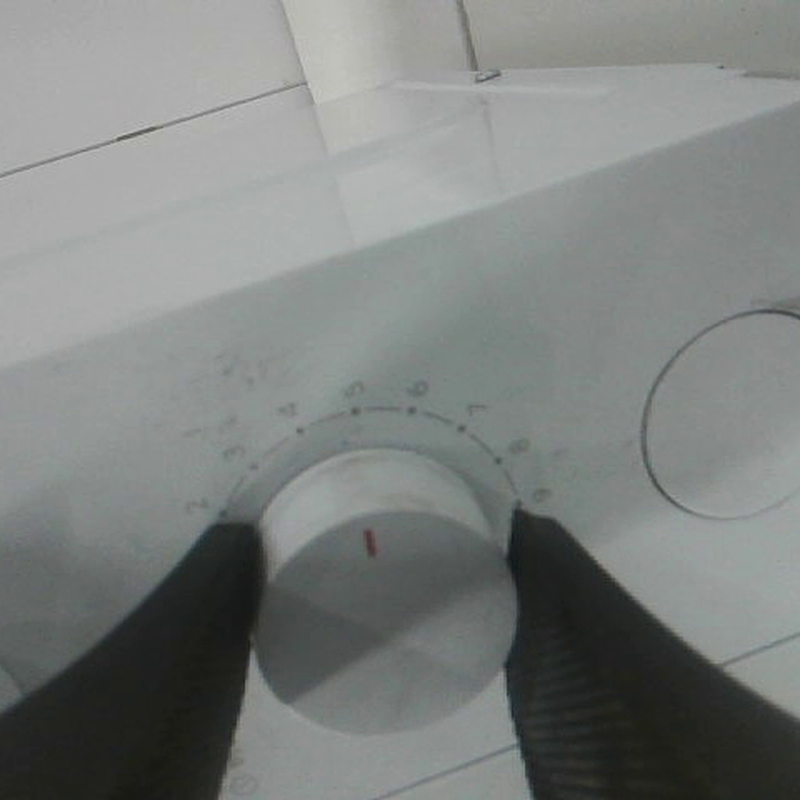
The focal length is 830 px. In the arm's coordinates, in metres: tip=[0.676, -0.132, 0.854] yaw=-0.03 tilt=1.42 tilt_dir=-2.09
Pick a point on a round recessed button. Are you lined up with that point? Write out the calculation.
Round recessed button: at (747, 419)
Where the gripper would land if lowered vertically: (378, 584)
Error right in the picture ≈ -0.005 m, ignoring height (the point only appears right of the landing spot because of the viewpoint)
Error up in the picture ≈ -0.007 m, ignoring height (the point only appears above the landing spot because of the viewpoint)
Picture right, in the arm's axes = (cos(yaw), sin(yaw)) = (cos(-0.03), sin(-0.03)) = (1.000, -0.030)
Picture up, in the arm's axes = (-sin(yaw), cos(yaw)) = (0.030, 1.000)
Move = error right × picture right + error up × picture up = -0.005 × (1.000, -0.030) + (-0.007) × (0.030, 1.000) = (-0.005, -0.007) m
Goal = tip + move = (0.676, -0.132) + (-0.005, -0.007) = (0.671, -0.139) m
Length of the move = √((-0.005)² + (-0.007)²) = 0.009 m
Lined up (within 0.02 m)? 0.009 < 0.02, so yes
